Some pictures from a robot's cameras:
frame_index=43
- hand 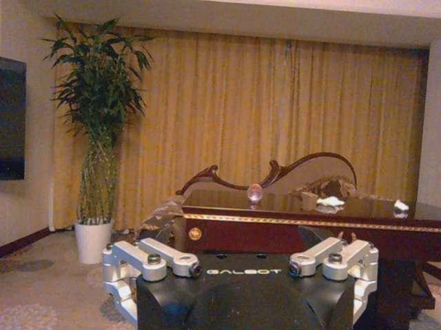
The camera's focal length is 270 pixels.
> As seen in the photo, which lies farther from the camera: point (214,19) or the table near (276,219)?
point (214,19)
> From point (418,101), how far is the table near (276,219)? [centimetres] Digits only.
317
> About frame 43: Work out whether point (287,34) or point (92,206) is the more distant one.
point (287,34)
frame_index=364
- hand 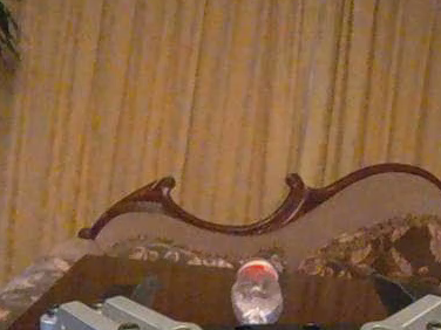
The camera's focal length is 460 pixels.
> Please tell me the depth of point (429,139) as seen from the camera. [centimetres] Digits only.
267
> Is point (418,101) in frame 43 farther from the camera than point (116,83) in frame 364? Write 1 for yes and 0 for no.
1
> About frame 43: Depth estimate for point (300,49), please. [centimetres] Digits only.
306
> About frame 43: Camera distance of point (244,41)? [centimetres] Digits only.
302
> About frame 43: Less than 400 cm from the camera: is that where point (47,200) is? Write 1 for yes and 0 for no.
1
